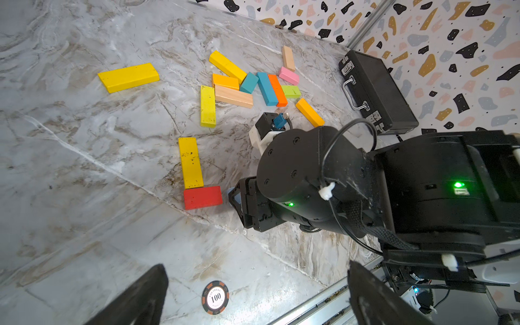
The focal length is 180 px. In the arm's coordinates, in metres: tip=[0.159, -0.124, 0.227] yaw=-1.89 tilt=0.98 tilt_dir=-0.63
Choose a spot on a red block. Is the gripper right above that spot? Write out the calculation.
Red block: at (201, 197)
Spot straight below the gripper: (197, 265)
Error right in the picture ≈ -0.008 m (measured parallel to the ground, though from here the point appears right of the landing spot)
Error up in the picture ≈ 0.094 m
Picture right, in the arm's axes = (cos(yaw), sin(yaw)) = (cos(-1.89), sin(-1.89)) = (-0.314, -0.949)
Picture up, in the arm's axes = (-sin(yaw), cos(yaw)) = (0.949, -0.314)
Move = error right × picture right + error up × picture up = -0.008 × (-0.314, -0.949) + 0.094 × (0.949, -0.314) = (0.092, -0.022) m
Target = tip + move = (0.159, -0.124) + (0.092, -0.022) = (0.251, -0.146) m
Distance to move = √(0.092² + (-0.022)²) = 0.095 m
Lined up (within 0.02 m)? 0.095 ≥ 0.02, so no
